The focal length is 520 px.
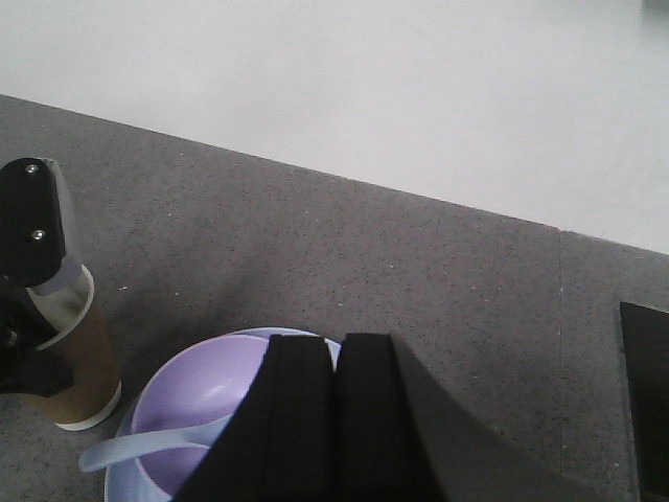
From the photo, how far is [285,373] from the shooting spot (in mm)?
96

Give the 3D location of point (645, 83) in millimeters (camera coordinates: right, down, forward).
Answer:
(304, -147, 510)

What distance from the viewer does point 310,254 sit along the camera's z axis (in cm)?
58.1

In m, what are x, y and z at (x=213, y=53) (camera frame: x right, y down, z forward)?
(-0.148, -0.221, 0.639)

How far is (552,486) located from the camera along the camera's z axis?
0.065 meters

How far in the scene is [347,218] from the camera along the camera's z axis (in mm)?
632

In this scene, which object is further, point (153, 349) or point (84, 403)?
point (153, 349)

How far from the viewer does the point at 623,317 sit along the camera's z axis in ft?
1.762

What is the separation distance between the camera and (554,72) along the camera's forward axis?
53.0cm

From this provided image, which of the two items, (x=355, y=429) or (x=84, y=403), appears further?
(x=84, y=403)

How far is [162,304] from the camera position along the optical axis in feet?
1.693

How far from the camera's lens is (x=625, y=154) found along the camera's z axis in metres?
0.559

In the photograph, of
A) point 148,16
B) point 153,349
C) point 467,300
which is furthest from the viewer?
point 148,16

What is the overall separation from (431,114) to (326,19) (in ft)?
0.516

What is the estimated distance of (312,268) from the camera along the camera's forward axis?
22.27 inches

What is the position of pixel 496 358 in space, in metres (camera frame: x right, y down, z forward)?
(0.154, 0.119, 0.494)

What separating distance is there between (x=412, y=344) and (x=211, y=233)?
0.261 meters

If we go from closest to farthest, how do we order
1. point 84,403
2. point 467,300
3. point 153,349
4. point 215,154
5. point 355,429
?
point 355,429, point 84,403, point 153,349, point 467,300, point 215,154

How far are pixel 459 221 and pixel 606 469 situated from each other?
308 mm

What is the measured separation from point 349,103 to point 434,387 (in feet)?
1.839

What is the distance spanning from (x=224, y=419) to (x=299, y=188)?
33.4 centimetres

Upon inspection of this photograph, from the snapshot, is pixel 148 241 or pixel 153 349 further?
pixel 148 241

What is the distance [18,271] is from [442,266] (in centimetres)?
42.4
